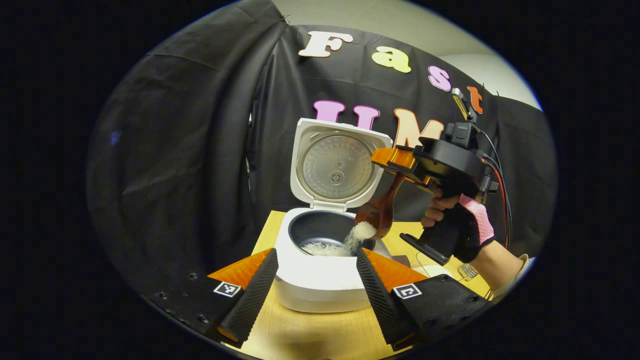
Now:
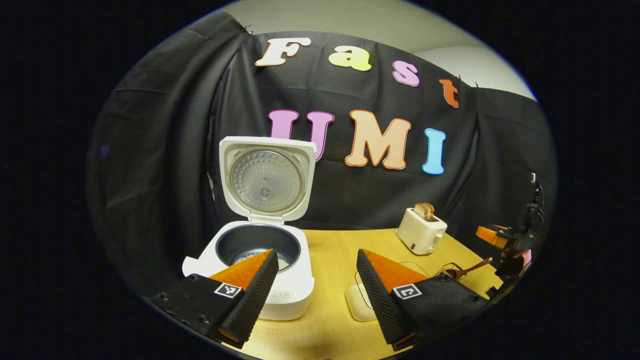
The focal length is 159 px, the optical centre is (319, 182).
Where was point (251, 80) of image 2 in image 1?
[294, 69]
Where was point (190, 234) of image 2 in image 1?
[223, 224]
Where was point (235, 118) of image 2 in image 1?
[281, 104]
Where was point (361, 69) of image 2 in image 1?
[402, 70]
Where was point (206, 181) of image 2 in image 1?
[244, 167]
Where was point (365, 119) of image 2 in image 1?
[407, 117]
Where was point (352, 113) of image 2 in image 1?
[396, 111]
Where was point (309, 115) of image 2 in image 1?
[355, 108]
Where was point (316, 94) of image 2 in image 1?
[362, 89]
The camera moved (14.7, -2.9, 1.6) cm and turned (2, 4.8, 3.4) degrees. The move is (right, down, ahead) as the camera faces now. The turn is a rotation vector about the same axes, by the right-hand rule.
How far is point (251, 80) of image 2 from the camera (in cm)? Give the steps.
Match in image 1: (294, 69)
Lens distortion: too large to triangulate
Estimated depth ≈ 62.3 cm
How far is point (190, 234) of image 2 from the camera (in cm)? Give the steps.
Match in image 1: (223, 224)
Lens distortion: too large to triangulate
Estimated depth ≈ 53.8 cm
